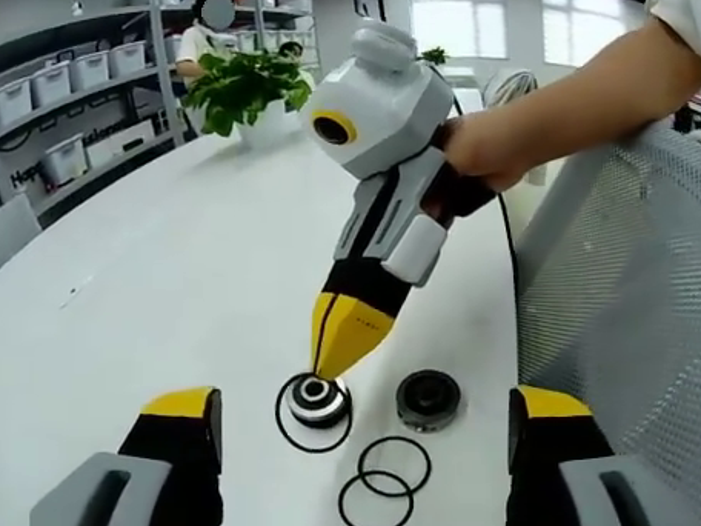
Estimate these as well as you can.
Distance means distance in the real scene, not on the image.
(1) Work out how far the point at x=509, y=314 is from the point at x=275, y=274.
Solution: About 242 millimeters
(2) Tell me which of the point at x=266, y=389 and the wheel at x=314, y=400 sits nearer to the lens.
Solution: The wheel at x=314, y=400
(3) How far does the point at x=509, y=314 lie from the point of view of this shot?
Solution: About 259 millimeters
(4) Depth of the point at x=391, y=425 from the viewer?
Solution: About 198 millimeters
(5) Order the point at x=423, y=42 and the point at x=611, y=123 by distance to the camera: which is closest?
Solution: The point at x=611, y=123
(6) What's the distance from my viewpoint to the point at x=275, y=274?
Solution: About 353 millimeters
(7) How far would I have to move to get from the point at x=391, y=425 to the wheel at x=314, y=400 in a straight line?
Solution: About 53 millimeters
